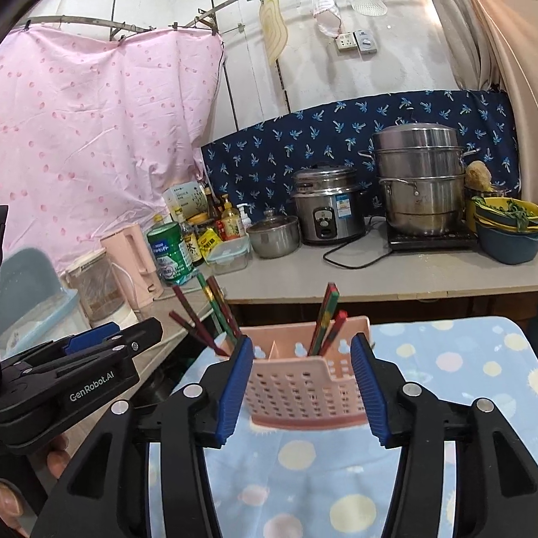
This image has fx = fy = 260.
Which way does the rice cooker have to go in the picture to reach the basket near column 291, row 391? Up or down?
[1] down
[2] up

[1] down

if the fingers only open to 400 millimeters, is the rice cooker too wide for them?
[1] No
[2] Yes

[1] No

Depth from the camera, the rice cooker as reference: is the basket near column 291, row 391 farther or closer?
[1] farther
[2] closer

[2] closer

